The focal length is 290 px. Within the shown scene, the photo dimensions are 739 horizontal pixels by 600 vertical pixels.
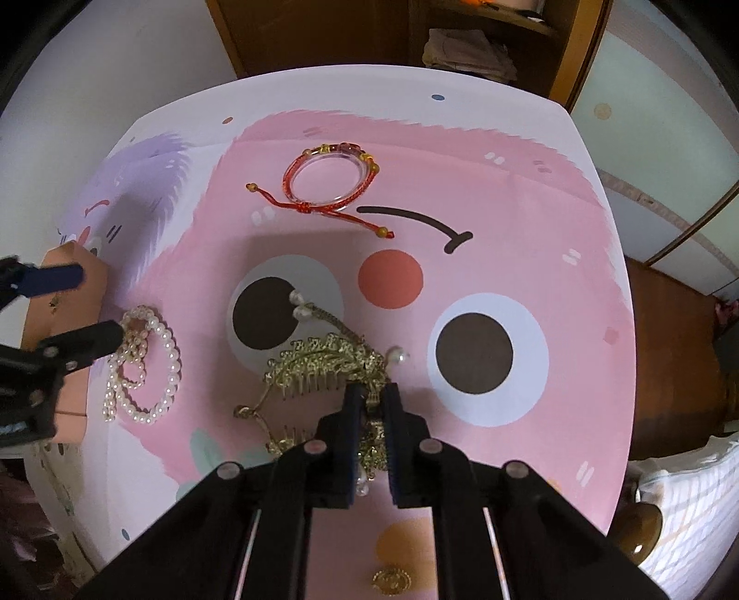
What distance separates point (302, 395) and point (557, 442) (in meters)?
0.136

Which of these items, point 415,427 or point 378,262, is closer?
point 415,427

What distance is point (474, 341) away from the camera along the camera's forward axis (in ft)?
0.442

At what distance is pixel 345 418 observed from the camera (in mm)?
95

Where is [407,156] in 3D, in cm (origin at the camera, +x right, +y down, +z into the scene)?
(2.6, -11.3, 17.4)

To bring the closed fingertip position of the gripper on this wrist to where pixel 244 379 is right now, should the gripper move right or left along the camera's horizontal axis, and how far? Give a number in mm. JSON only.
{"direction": "left", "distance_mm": 67}

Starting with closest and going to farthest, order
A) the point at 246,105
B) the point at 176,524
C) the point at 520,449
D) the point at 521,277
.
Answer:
the point at 176,524
the point at 520,449
the point at 521,277
the point at 246,105

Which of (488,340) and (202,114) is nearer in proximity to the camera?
(488,340)

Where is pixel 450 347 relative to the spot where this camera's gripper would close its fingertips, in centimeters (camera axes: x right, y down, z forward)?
(3.8, -2.2, 0.5)

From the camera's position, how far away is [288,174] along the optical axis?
0.567 ft

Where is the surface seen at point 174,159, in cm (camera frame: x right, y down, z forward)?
(-20.0, -16.2, 20.3)

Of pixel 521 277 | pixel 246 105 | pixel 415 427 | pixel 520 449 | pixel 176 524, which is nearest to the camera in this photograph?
pixel 176 524

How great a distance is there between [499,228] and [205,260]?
18.7 centimetres

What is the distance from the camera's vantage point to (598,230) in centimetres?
15.1

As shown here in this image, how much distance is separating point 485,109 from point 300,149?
0.568 ft

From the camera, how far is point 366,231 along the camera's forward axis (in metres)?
0.157

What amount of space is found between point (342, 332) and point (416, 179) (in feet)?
0.361

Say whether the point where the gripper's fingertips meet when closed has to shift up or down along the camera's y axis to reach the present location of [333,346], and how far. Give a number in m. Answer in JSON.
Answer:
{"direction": "up", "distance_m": 0.023}

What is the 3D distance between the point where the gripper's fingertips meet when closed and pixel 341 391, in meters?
0.015

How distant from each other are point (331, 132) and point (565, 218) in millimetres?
187

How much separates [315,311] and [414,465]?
93 millimetres

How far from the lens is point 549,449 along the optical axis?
0.376 ft

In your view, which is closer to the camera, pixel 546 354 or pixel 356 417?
pixel 356 417

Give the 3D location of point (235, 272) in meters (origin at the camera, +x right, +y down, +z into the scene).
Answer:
(-0.081, -0.028, 0.155)

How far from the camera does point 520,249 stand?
14.8cm

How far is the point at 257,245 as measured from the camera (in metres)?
0.159

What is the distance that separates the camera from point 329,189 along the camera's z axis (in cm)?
16.8
